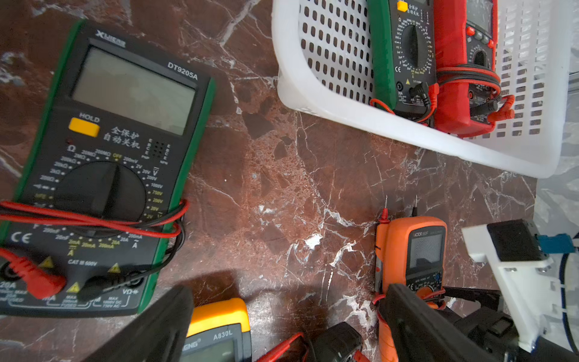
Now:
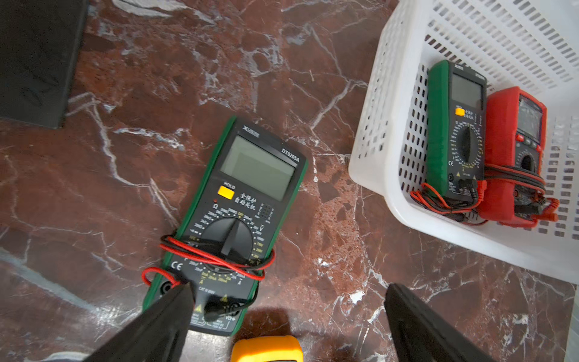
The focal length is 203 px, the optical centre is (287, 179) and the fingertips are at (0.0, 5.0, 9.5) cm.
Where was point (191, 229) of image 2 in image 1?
[37, 184]
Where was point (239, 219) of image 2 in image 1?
[117, 162]
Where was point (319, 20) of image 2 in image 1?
out of view
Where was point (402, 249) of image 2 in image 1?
[359, 182]
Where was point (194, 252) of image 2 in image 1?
[42, 214]
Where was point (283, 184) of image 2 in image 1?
[182, 113]
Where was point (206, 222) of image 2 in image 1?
[60, 171]
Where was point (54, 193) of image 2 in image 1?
out of view
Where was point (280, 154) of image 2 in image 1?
[166, 70]
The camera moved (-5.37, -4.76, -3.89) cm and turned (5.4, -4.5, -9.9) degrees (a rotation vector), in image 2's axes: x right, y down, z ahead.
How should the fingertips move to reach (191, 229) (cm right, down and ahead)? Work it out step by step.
Match in image 1: (37, 184)
Lens distortion: small
Without the rotation = (37, 184) rotated by (-5.4, 4.5, 9.9) degrees = (75, 164)
Disparity in x = 75 − 191 = -116 px
Pixels from centre = 75 − 287 = -212 px
Depth = (focal length × move right − pixels from centre × move ahead) ÷ disparity = (203 × (-5.37) − (-212) × (-3.89)) ÷ (-116) = (-1090.11 − 824.68) ÷ (-116) = -1914.79 ÷ (-116) = 16.5 cm
Right of the camera ≈ -7.8 cm
Down from the camera ≈ 3.8 cm
Offset = (right, down, depth) − fingertips = (-7.8, 3.8, 16.5) − (0.0, 5.0, 9.5) = (-7.8, -1.2, 7.0) cm
Between the fingers? no
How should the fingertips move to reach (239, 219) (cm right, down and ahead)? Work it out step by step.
Match in image 1: (117, 162)
Lens distortion: small
Without the rotation = (117, 162) rotated by (-5.4, 4.5, 9.9) degrees = (147, 156)
Disparity in x = 147 − 239 = -92 px
Pixels from centre = 147 − 287 = -140 px
Depth = (focal length × move right − pixels from centre × move ahead) ÷ disparity = (203 × (-5.37) − (-140) × (-3.89)) ÷ (-92) = (-1090.11 − 544.6) ÷ (-92) = -1634.71 ÷ (-92) = 17.8 cm
Right of the camera ≈ -4.2 cm
Down from the camera ≈ 3.2 cm
Offset = (right, down, depth) − fingertips = (-4.2, 3.2, 17.8) − (0.0, 5.0, 9.5) = (-4.2, -1.8, 8.3) cm
Between the fingers? no
